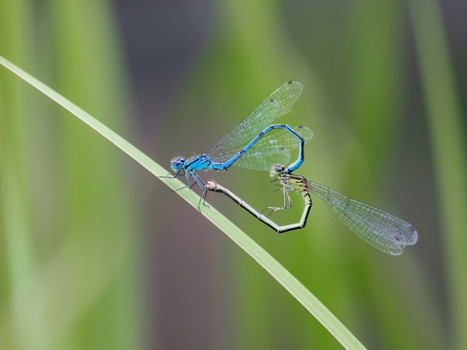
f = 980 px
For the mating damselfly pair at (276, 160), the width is 2.6 cm.
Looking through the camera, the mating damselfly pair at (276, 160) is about 18.6 cm away.
